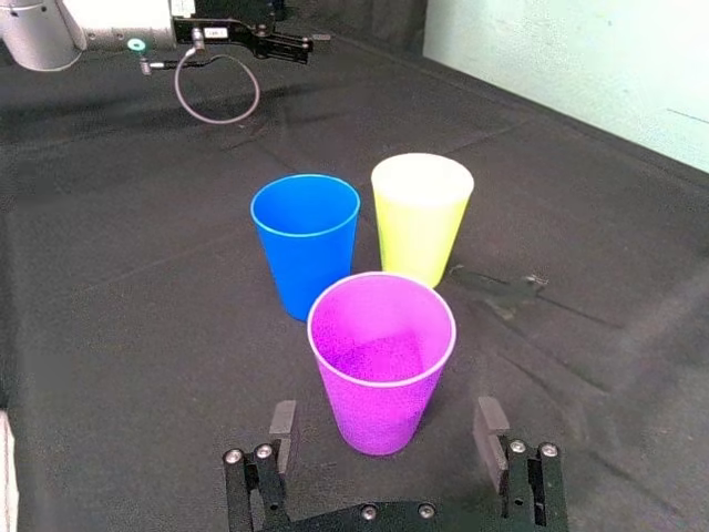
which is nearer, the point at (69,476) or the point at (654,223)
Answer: the point at (69,476)
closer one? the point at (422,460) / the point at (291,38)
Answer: the point at (422,460)
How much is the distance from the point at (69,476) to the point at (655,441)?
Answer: 31.1 cm
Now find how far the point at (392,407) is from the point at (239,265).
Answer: 20.0 cm
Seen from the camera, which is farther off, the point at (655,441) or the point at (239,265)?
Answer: the point at (239,265)
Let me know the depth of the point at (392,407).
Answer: 18.1 cm
